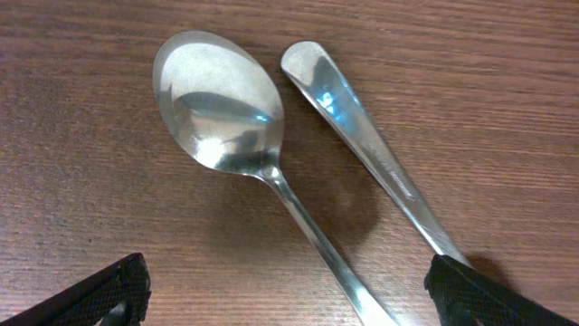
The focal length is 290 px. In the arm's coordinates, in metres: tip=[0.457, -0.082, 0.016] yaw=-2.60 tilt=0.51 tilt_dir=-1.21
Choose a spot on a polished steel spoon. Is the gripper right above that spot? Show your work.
Polished steel spoon: at (308, 66)
Where the gripper would land: (280, 252)
Offset right in the picture ~ 0.010 m
Offset up in the picture ~ 0.075 m
Picture right, in the arm's axes = (cos(yaw), sin(yaw)) = (cos(-2.60), sin(-2.60)) = (-0.857, -0.516)
Picture up, in the arm's axes = (-sin(yaw), cos(yaw)) = (0.516, -0.857)
Move = offset right * picture right + offset up * picture up = 0.010 * (-0.857, -0.516) + 0.075 * (0.516, -0.857) = (0.030, -0.069) m
New position = tip + move = (0.457, -0.082) + (0.030, -0.069) = (0.487, -0.151) m
Length of the move = sqrt(0.030**2 + (-0.069)**2) = 0.075 m
Lined up (within 0.02 m)? 0.075 >= 0.02, so no
